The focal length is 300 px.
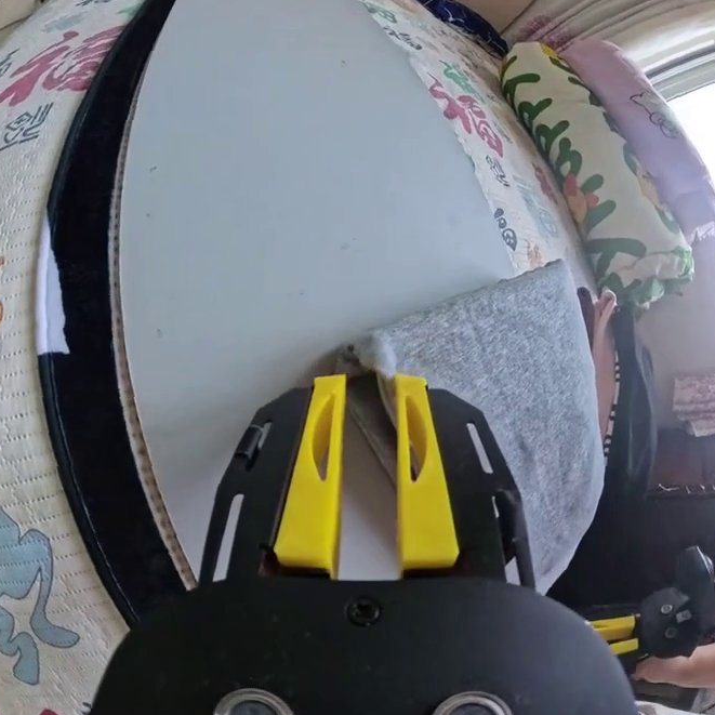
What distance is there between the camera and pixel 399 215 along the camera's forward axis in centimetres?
38.4

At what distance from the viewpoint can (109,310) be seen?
8.08 inches

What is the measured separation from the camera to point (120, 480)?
18.7 cm

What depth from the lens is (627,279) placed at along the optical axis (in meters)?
0.801

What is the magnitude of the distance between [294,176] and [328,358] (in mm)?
220

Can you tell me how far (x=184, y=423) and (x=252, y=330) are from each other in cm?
9.8

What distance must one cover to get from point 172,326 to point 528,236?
2.413 ft

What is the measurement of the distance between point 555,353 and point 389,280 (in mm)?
251

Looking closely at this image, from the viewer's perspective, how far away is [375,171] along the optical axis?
0.388 meters

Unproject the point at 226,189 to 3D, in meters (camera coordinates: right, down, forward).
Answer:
(-0.137, -0.175, 0.274)

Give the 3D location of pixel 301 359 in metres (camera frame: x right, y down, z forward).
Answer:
(-0.051, 0.002, 0.275)

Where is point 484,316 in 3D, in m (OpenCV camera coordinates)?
(0.134, -0.045, 0.304)

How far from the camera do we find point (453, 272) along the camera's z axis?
0.412 metres

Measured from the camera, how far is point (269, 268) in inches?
11.00

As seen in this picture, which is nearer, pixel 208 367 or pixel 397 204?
pixel 208 367

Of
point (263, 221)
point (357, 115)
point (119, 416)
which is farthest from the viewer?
point (357, 115)

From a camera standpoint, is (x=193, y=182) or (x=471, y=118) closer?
(x=193, y=182)

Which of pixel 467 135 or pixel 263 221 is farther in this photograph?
pixel 467 135

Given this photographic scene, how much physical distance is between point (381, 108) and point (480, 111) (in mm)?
527

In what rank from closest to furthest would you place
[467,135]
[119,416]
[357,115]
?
[119,416] → [357,115] → [467,135]

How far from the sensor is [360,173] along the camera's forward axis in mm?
372

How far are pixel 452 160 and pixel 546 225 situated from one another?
417 mm

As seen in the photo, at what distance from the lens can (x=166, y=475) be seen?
0.658 ft
